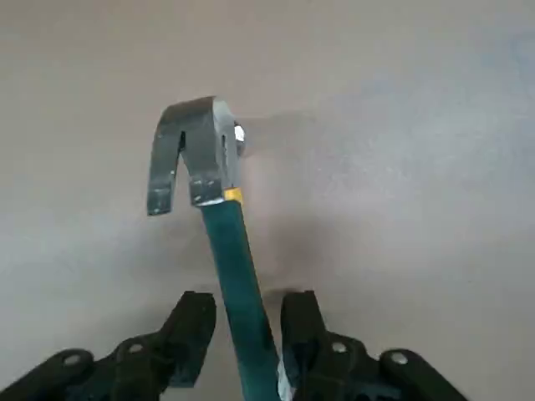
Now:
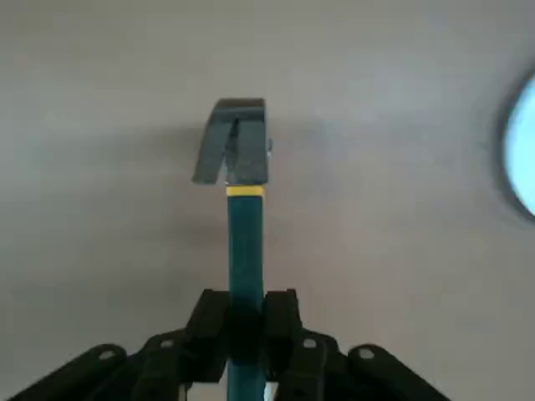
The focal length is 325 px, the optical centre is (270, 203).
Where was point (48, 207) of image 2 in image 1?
[76, 272]
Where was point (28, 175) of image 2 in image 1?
[44, 221]
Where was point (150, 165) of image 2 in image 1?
[244, 166]
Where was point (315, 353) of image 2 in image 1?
on the gripper
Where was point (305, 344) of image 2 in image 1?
on the gripper
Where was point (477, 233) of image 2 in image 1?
out of view
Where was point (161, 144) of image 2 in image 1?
[259, 128]
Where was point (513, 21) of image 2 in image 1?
out of view
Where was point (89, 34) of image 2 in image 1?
out of view
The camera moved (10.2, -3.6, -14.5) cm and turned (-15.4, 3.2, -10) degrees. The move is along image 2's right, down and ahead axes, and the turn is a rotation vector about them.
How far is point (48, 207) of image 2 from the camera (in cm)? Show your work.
Match in image 1: (76, 272)
Lens distortion: small
Corrected for the turn = (76, 272) rotated by (15.4, -3.2, 10) degrees = (50, 148)
Disparity in y = 148 - 207 = -59 px
Pixels from centre = 148 - 203 = -55 px
Depth = (focal length · move down - pixels from centre · move ahead) / disparity = (325 · (-3.6) - (-55) · (-14.5)) / (-59) = (-1170 - 797.5) / (-59) = -1967.5 / (-59) = 33.3 cm
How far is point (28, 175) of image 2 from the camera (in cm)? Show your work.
Match in image 1: (44, 221)
Lens distortion: small
Corrected for the turn = (44, 221) rotated by (15.4, -3.2, 10) degrees = (15, 87)
Disparity in y = 87 - 175 = -88 px
Pixels from centre = 87 - 203 = -116 px
Depth = (focal length · move down - pixels from centre · move ahead) / disparity = (325 · (-3.6) - (-116) · (-14.5)) / (-88) = (-1170 - 1682) / (-88) = -2852 / (-88) = 32.4 cm
